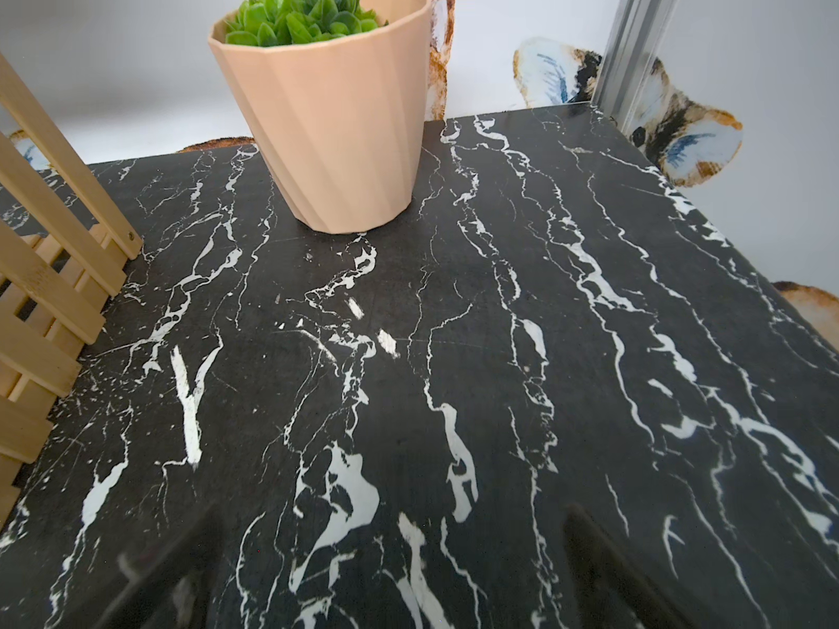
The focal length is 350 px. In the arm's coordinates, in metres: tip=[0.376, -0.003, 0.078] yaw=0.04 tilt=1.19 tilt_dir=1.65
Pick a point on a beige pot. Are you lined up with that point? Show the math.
Beige pot: at (329, 99)
Going straight down, the gripper lands at: (409, 564)
Gap right in the picture ≈ -0.035 m
Gap up in the picture ≈ 0.185 m
Picture right, in the arm's axes = (cos(yaw), sin(yaw)) = (cos(0.04), sin(0.04)) = (0.999, 0.040)
Picture up, in the arm's axes = (-sin(yaw), cos(yaw)) = (-0.040, 0.999)
Move = gap right * picture right + gap up * picture up = -0.035 * (0.999, 0.040) + 0.185 * (-0.040, 0.999) = (-0.042, 0.183) m
Target = tip + move = (0.376, -0.003) + (-0.042, 0.183) = (0.334, 0.180) m
Distance to move = sqrt((-0.042)^2 + 0.183^2) = 0.188 m
Lined up (within 0.02 m)? 0.188 >= 0.02, so no
